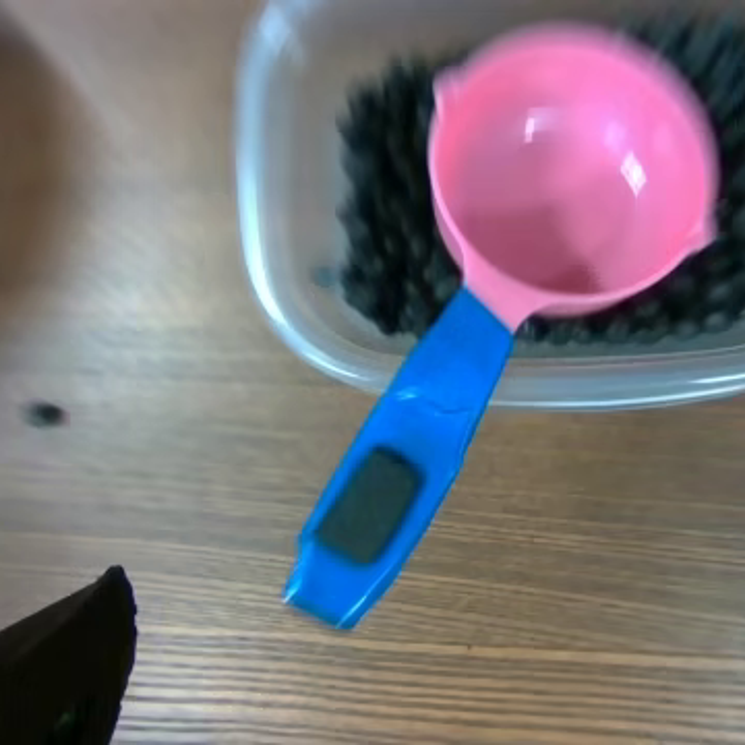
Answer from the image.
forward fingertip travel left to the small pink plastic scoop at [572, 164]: 0.133 metres
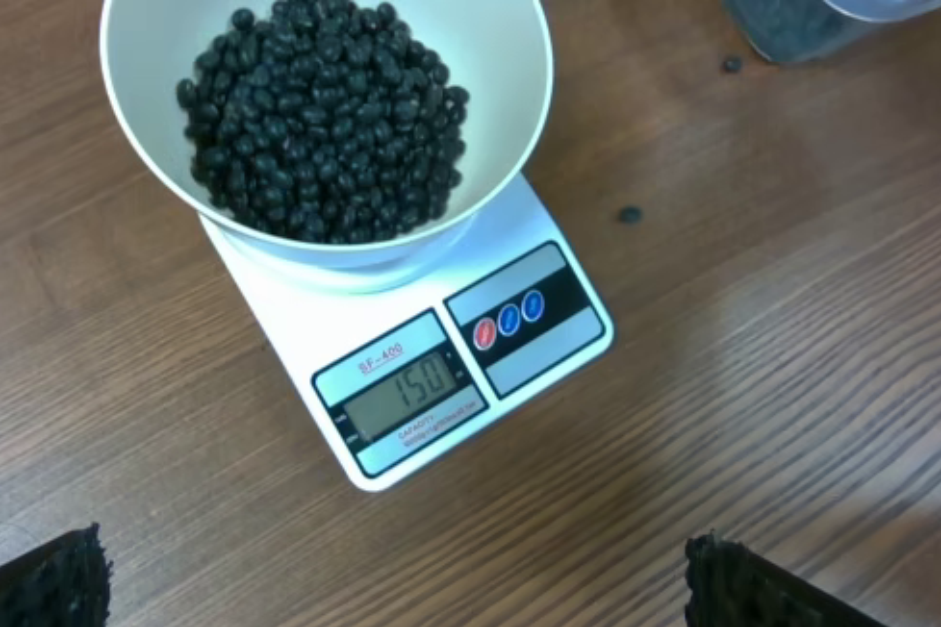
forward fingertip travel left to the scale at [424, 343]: 0.196 metres
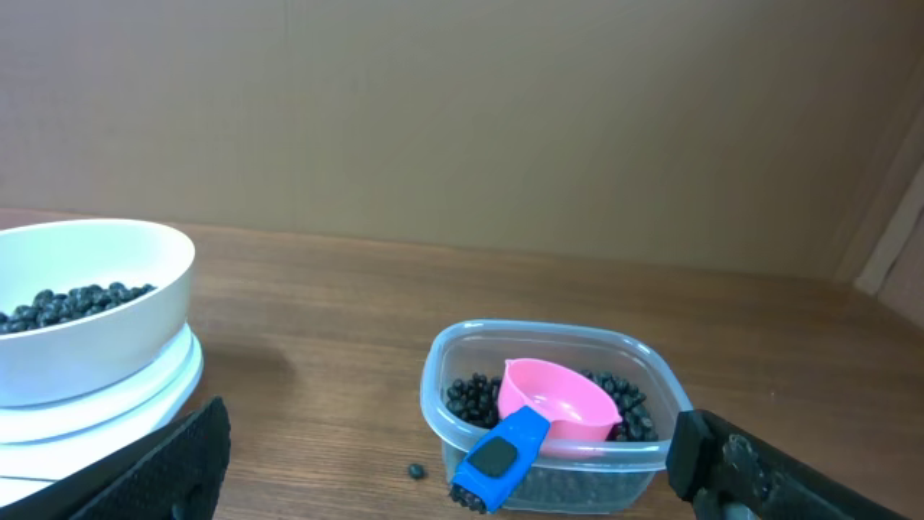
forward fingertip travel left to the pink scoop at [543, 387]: 0.185 metres
